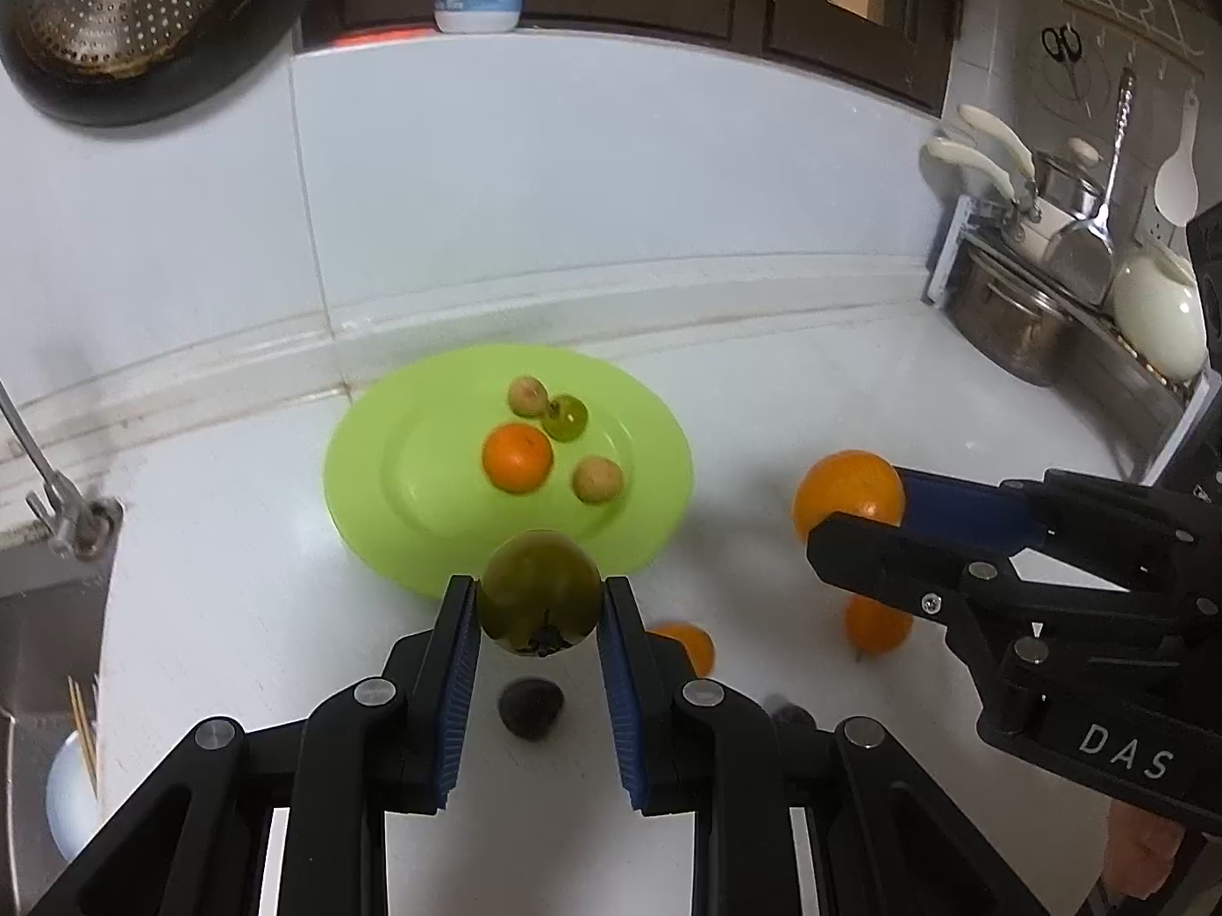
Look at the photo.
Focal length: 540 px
On screen, is the dark wrinkled fruit near x=532, y=704 positioned down or up compared with the green plate near x=410, y=495?
=> down
Take the larger orange near x=858, y=483 as the reference point: in the frame, is the dark wrinkled fruit near x=532, y=704 up or down from it?
=> down
Which is it for the green plate near x=410, y=495 to reach the dark wrinkled fruit near x=532, y=704: farther from the camera, or closer to it?
=> closer
Relative position in the image: is the green plate near x=410, y=495 right or left of the larger orange near x=858, y=483?
=> left
From this view, does the green fruit near x=541, y=590 appear wider than 1.2 cm?
=> yes
Relative position in the image: is the green fruit near x=541, y=590 right or left of the larger orange near x=858, y=483?
=> left
